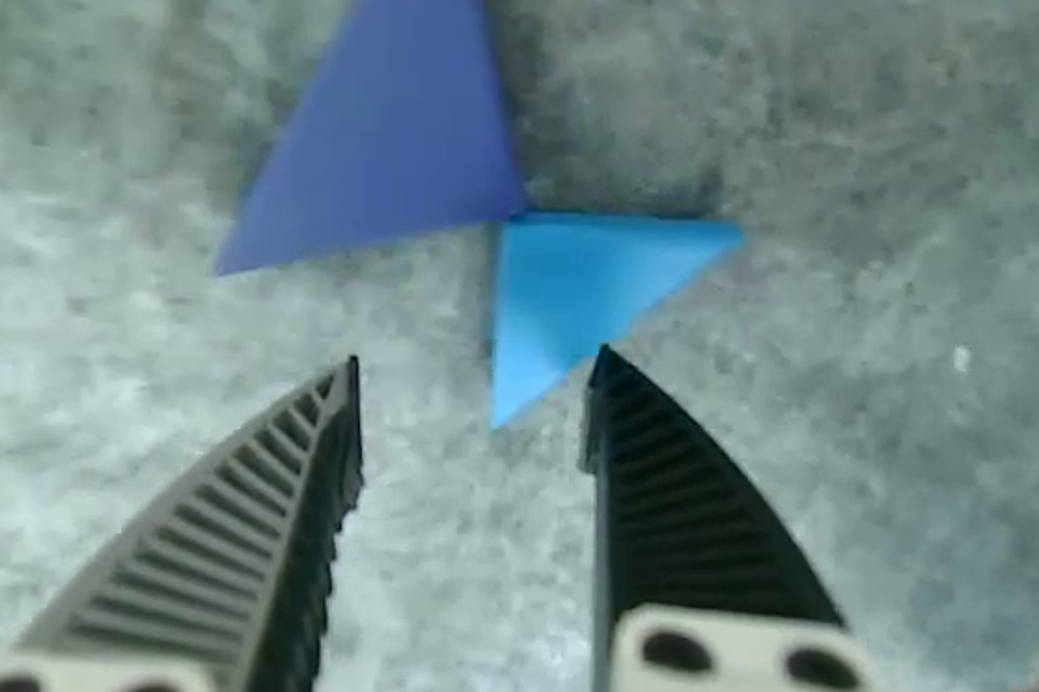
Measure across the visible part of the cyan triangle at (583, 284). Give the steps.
Physical size ≈ 2.4 cm
Endpoints: (529, 213), (622, 335)
Apparent size = √((622 − 529)² + (335 − 213)²) = 153 px
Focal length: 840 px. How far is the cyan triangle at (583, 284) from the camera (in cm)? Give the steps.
Distance from the camera = focal length × physical size ÷ apparent size = 840 × 2.4 ÷ 153 = 13.2 cm
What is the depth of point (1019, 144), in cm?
12.5
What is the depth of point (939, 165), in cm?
12.7
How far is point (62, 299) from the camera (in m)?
0.147
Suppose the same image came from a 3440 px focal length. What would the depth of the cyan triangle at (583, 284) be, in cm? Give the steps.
Distance from the camera = focal length × physical size ÷ apparent size = 3440 × 2.4 ÷ 153 = 54.0 cm
